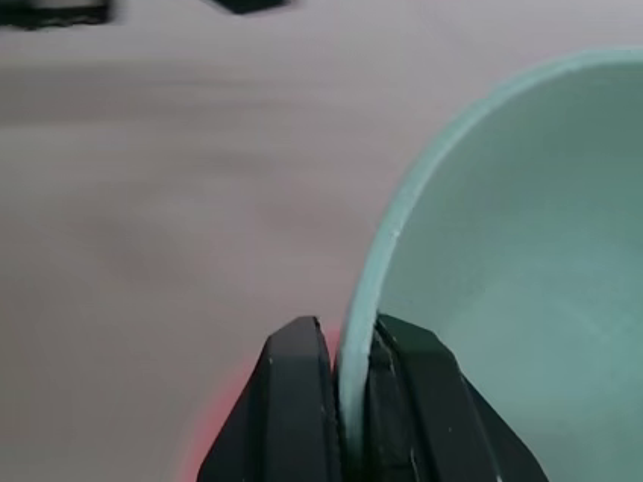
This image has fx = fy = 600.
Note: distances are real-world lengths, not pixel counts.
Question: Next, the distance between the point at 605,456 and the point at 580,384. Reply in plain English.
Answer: Roughly 1.6 centimeters.

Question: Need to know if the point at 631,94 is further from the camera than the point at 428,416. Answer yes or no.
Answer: Yes

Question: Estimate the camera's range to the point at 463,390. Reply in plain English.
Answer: Estimated at 7.0 centimeters.

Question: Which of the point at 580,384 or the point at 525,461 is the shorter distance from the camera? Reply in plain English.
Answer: It looks like the point at 525,461 is nearer.

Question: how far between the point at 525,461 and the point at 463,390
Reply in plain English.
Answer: Roughly 1.0 centimeters.

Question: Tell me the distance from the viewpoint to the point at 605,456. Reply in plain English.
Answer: That's 12.7 centimeters.

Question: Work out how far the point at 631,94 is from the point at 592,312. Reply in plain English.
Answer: 5.0 centimeters

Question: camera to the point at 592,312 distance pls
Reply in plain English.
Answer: 13.0 centimeters or so.

